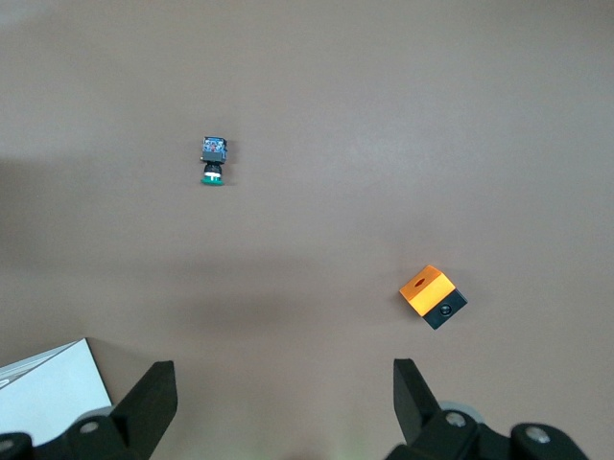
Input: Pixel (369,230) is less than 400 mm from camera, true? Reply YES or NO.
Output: NO.
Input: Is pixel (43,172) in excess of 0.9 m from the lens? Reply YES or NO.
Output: NO.
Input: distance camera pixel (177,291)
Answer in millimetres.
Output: Approx. 679 mm.
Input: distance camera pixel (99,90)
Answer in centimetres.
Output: Approx. 64.4 cm.
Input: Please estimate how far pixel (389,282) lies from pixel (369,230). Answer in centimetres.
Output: Approx. 10.0 cm.
